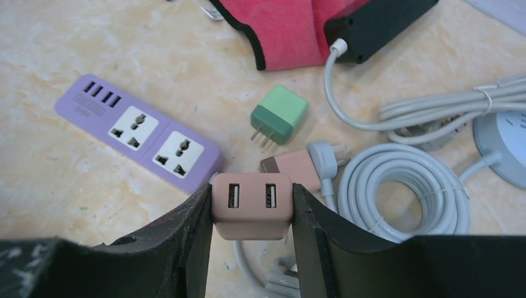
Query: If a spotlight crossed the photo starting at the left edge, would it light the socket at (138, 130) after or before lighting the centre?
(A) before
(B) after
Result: A
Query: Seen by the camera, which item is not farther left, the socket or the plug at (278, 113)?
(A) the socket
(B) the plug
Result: B
